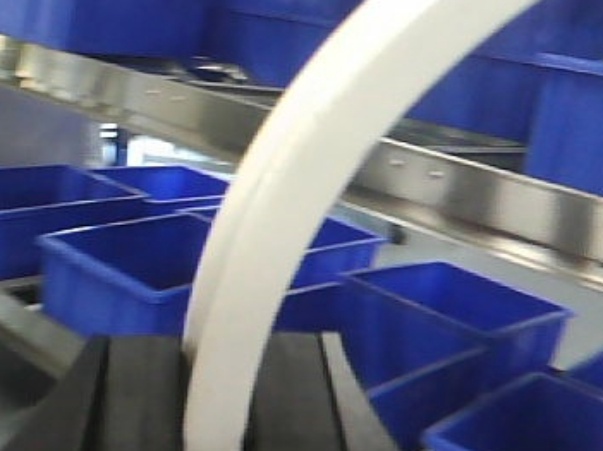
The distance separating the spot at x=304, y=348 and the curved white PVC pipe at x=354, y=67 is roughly 4 centimeters.
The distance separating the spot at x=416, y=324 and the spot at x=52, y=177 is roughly 108 centimeters.
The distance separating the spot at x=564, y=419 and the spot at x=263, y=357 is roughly 147 centimeters.
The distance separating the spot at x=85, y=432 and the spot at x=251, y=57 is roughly 155 centimeters.
